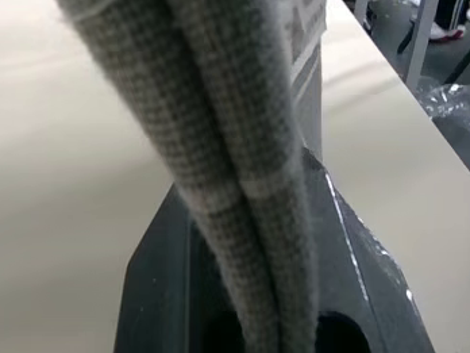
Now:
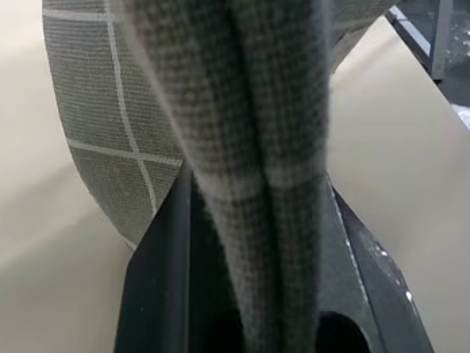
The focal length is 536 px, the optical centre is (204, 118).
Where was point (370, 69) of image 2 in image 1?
[369, 105]
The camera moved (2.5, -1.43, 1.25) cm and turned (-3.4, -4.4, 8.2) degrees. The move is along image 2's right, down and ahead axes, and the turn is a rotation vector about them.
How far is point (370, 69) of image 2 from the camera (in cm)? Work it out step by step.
Same point in image 1: (369, 105)
Lens distortion: small
Without the rotation = (369, 105) rotated by (3.4, 4.4, -8.2) degrees = (410, 45)
Shift in x = 410 - 370 = 40 px
Pixels from centre = 410 - 204 = 206 px
Depth = (focal length · move right - pixels from centre · move ahead) / shift = (536 · 2.5 - 206 · 1.25) / 40 = (1340 - 257.5) / 40 = 1082.5 / 40 = 27.1 cm
